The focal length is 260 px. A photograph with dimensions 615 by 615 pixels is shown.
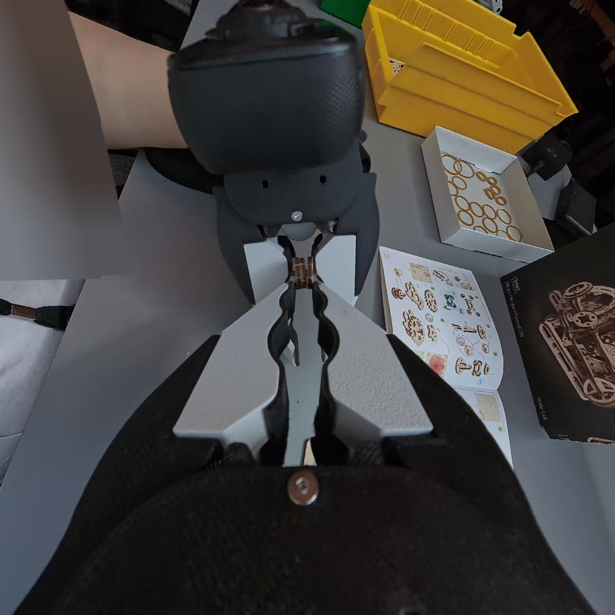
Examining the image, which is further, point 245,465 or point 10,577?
point 10,577

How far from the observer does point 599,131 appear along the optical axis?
5.261ft

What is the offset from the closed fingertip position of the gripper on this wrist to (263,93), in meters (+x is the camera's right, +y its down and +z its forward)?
(-0.007, -0.030, -0.101)

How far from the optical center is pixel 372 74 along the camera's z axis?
382mm

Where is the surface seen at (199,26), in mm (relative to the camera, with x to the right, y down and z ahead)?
(-145, -375, 344)

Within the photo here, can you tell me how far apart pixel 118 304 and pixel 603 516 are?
1.686 ft

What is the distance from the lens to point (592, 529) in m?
0.261

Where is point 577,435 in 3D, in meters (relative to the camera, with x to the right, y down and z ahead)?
(0.269, 0.128, 0.257)

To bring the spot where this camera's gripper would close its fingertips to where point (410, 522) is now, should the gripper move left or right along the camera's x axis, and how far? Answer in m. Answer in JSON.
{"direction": "right", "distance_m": 0.020}

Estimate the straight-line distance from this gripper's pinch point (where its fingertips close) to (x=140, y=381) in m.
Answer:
0.142

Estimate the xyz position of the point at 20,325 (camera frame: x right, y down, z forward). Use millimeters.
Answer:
(-209, 13, 187)

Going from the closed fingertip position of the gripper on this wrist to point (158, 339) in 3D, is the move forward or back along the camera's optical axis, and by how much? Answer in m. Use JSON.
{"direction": "forward", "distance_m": 0.048}

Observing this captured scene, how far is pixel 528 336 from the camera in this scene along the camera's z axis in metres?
0.312

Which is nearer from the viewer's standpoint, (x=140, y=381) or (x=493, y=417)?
(x=140, y=381)

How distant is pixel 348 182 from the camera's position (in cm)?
13.6

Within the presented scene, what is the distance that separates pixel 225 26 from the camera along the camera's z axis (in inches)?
2.54

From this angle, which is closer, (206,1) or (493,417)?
(493,417)

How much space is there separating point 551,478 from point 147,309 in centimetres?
42.5

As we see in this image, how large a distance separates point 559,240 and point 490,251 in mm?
196

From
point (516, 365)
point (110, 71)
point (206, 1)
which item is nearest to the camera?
point (110, 71)

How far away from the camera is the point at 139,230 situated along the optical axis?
226 mm

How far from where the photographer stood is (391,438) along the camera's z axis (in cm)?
6.3

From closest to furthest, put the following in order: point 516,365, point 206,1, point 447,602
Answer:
point 447,602 < point 516,365 < point 206,1

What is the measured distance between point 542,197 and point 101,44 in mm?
656

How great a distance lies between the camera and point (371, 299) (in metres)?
0.277

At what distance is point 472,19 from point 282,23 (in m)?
0.620

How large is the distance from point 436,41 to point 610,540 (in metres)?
0.727
